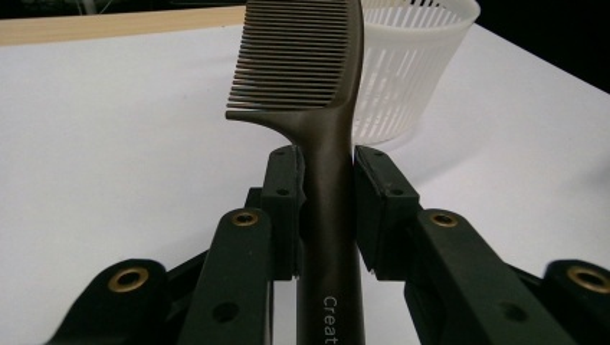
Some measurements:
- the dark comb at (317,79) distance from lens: 4.3 inches
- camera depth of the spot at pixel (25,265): 5.5 inches
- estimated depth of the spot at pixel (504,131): 11.6 inches
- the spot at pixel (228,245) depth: 2.5 inches
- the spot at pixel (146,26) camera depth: 13.3 inches
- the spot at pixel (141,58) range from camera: 10.6 inches
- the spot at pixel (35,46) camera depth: 10.0 inches
